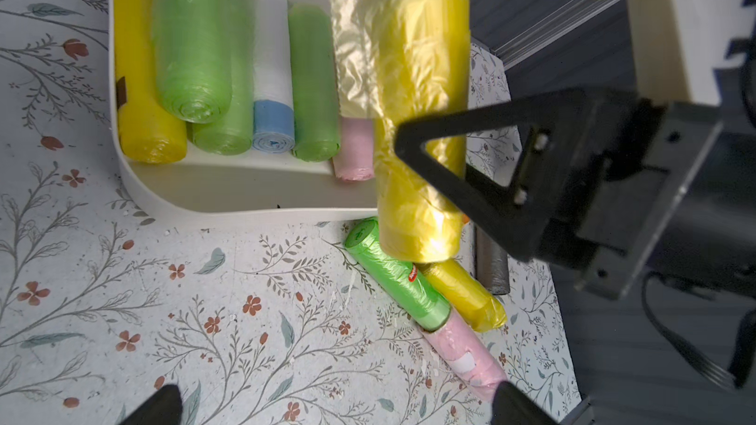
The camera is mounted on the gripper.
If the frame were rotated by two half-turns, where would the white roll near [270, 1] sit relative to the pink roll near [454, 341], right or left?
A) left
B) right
A
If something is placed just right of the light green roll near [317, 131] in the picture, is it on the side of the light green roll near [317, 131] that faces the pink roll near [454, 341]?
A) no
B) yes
B
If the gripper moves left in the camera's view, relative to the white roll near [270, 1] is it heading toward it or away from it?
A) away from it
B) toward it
B
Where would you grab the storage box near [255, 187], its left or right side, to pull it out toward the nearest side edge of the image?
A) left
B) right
A
